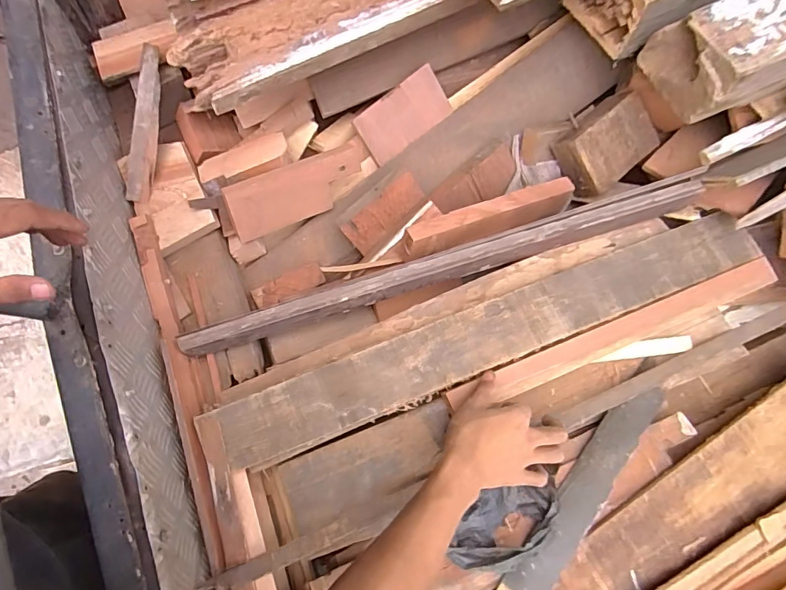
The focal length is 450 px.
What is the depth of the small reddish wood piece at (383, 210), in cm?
63.5
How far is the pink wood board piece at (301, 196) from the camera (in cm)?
62.7
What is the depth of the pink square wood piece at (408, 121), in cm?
63.9
